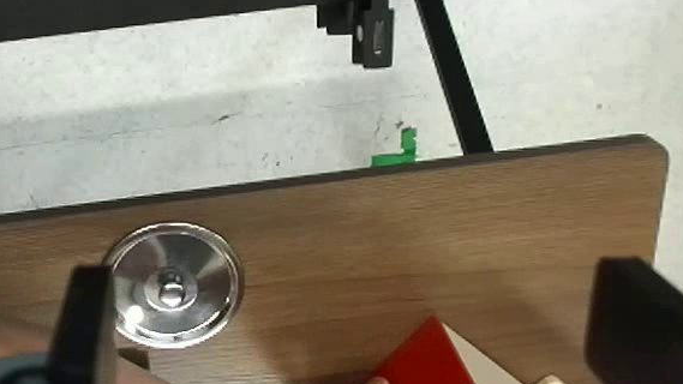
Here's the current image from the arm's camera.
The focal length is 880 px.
i need the depth for the spot at pixel (586, 193)
[feet]
2.0 feet
What is the distance between the camera and the spot at pixel (265, 125) (feet)?
3.9 feet
distance camera the spot at pixel (376, 41)
[feet]
1.6 feet
